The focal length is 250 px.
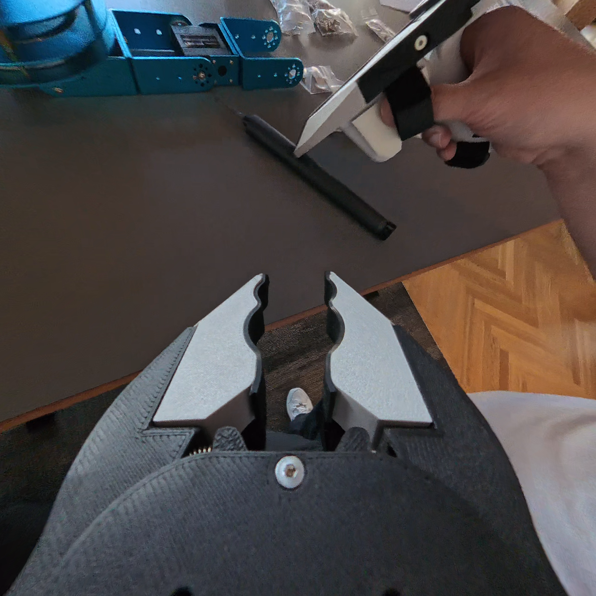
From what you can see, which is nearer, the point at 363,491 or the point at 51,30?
the point at 363,491

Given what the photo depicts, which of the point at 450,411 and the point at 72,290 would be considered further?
the point at 72,290

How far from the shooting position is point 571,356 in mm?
1709

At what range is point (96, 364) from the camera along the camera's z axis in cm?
13.9

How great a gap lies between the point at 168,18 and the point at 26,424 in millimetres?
1234

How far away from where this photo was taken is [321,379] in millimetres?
1211

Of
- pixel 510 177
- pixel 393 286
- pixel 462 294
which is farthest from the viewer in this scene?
pixel 462 294

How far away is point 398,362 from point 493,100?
185mm

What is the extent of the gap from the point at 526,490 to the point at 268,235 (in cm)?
24.6

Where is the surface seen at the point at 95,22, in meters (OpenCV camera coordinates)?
(-0.132, -0.180, 0.163)

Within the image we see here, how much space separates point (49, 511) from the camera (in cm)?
53.3

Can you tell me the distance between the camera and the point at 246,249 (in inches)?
7.35

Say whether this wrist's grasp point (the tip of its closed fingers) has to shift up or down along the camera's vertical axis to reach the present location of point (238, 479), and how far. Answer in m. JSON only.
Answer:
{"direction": "down", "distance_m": 0.050}

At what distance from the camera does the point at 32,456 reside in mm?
829

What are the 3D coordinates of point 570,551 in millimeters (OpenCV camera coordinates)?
(150, 139, 137)

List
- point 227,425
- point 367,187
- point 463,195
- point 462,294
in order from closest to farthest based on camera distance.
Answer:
point 227,425 → point 367,187 → point 463,195 → point 462,294

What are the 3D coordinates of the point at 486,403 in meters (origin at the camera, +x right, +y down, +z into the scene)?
(0.174, 0.097, 0.230)

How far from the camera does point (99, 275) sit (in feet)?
0.507

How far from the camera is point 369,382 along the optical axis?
72mm

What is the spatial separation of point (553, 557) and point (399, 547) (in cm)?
19.1

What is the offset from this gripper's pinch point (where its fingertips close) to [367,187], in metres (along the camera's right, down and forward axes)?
(0.068, -0.093, 0.088)

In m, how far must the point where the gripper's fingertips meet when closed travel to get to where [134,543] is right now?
0.127

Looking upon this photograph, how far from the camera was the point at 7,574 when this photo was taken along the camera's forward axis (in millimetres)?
428

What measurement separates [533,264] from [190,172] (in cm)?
259.8

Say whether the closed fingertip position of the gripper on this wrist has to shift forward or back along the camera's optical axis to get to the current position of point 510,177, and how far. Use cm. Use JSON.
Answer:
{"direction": "forward", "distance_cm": 15.9}

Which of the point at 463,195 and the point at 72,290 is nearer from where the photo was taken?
the point at 72,290

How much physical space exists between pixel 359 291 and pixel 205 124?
0.634 ft
